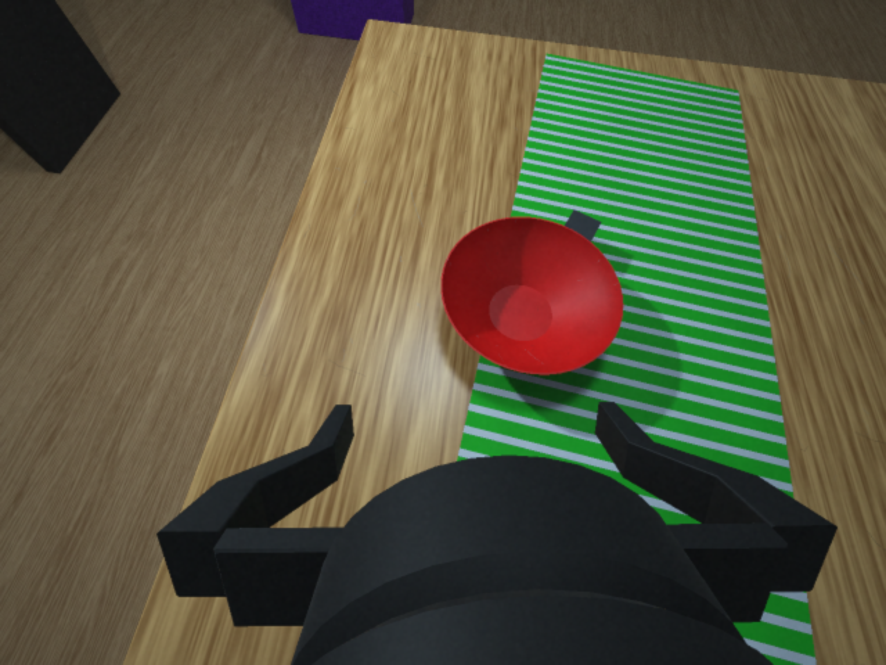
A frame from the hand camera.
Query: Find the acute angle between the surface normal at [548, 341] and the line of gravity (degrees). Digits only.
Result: 34
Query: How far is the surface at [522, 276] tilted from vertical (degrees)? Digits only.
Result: 56
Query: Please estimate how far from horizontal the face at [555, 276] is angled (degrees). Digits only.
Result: 37
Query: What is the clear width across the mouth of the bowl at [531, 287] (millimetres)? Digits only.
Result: 122
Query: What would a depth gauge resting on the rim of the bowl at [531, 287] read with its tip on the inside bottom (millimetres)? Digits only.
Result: 34
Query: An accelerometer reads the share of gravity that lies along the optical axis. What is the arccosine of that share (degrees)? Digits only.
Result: 26
